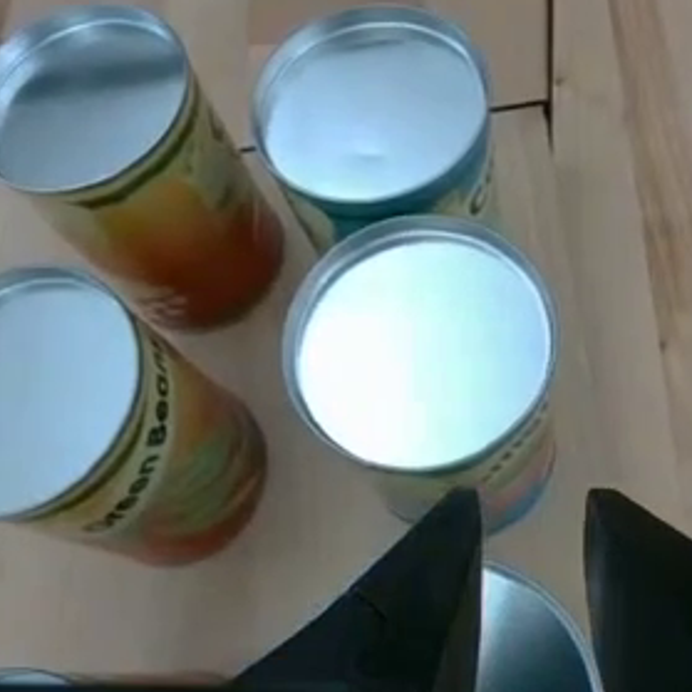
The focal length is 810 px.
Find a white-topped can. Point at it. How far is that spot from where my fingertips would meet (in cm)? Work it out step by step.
Where the fingertips would meet: at (527, 520), depth ≈ 11.0 cm
White-topped can: at (422, 321), depth ≈ 20.2 cm
Forward = object depth - fingertip depth = 20.2 - 11.0 = 9.2 cm
Right of the fingertips ≈ -1.8 cm
Down from the fingertips ≈ -3.4 cm
Straight-line distance = sqrt(forward^2 + right^2 + down^2) = sqrt(9.2^2 + (-1.8)^2 + (-3.4)^2) = 10.0 cm
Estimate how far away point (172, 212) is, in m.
0.246
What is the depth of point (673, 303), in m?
0.345
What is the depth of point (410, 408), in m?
0.194
